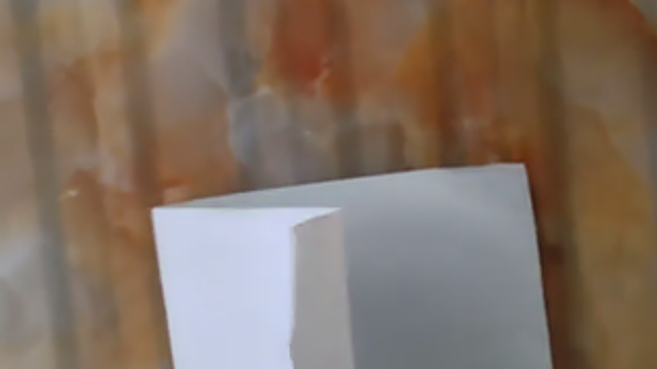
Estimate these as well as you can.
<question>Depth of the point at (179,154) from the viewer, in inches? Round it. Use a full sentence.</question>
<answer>In camera coordinates, the point at (179,154) has a depth of 15 inches.</answer>
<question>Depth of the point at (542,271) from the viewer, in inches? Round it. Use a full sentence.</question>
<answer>In camera coordinates, the point at (542,271) has a depth of 15 inches.</answer>
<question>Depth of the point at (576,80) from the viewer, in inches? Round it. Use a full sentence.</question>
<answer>In camera coordinates, the point at (576,80) has a depth of 14 inches.</answer>
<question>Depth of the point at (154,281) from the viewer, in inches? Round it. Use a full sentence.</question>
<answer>In camera coordinates, the point at (154,281) has a depth of 15 inches.</answer>
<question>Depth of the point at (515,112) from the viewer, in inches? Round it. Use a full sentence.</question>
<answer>In camera coordinates, the point at (515,112) has a depth of 14 inches.</answer>
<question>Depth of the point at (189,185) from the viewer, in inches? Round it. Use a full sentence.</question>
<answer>In camera coordinates, the point at (189,185) has a depth of 15 inches.</answer>
